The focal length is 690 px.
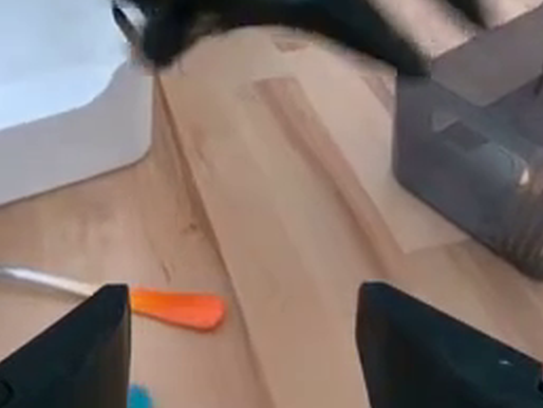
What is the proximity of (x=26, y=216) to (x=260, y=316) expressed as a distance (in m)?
0.15

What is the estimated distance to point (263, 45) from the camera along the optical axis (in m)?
0.52

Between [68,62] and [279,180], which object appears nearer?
[279,180]

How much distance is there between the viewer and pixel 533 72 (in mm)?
477

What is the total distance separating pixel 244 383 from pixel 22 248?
0.15 m

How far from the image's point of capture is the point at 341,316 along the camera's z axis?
13.45 inches

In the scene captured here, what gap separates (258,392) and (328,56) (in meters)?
0.28

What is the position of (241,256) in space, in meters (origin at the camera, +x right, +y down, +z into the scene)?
(-0.017, 0.028, 0.366)

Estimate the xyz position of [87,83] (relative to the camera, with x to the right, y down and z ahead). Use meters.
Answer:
(-0.131, -0.086, 0.473)

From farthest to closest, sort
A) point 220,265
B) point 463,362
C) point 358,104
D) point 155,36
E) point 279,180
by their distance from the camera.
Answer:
point 358,104
point 279,180
point 220,265
point 155,36
point 463,362

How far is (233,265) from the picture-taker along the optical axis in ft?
1.19

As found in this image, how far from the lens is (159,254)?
0.36 metres

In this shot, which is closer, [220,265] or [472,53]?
[220,265]

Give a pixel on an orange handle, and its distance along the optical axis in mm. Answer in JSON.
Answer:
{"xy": [182, 309], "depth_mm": 336}

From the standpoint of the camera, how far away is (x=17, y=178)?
0.38m

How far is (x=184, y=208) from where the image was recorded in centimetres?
39.1

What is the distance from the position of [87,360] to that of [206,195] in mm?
326

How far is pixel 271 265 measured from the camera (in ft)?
1.19
